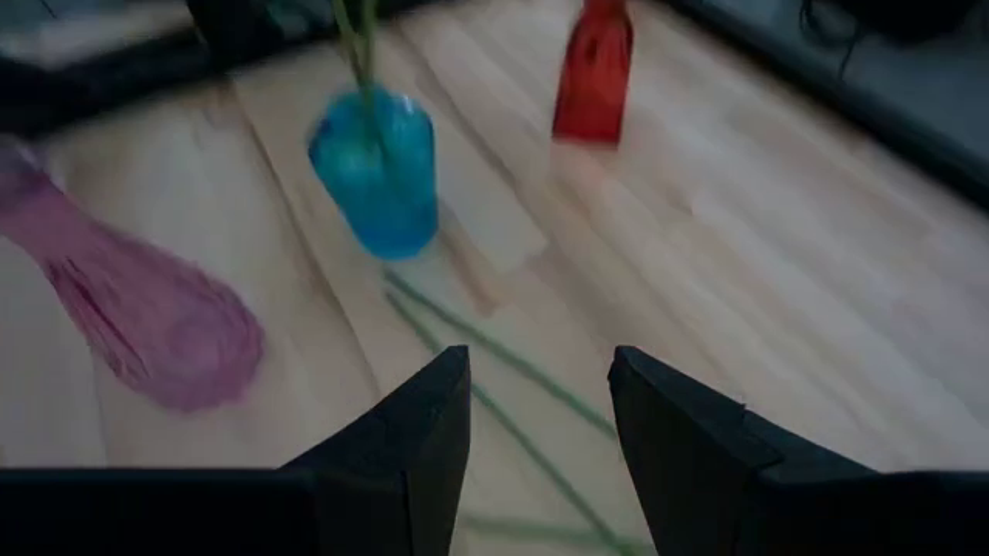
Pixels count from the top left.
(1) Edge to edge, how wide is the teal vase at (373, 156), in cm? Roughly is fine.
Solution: Roughly 6 centimeters.
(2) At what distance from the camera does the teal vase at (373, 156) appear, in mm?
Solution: Roughly 262 millimeters.
